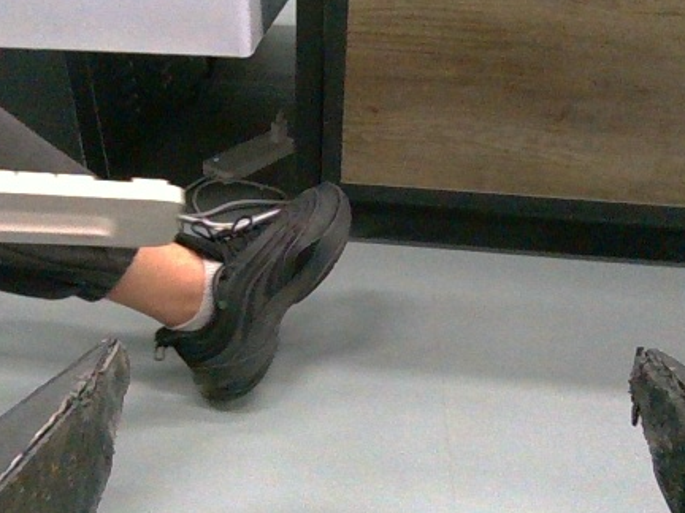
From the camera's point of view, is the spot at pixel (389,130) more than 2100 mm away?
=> No
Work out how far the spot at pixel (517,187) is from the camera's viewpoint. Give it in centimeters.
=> That's 94.2 cm.
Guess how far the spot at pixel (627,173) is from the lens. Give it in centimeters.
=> Around 91.6 cm.
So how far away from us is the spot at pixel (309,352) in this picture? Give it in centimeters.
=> It's 79.2 cm away.
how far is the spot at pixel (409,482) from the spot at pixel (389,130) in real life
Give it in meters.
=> Somewhere around 0.476 m.
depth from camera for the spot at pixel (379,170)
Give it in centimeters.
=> About 93.9 cm from the camera.
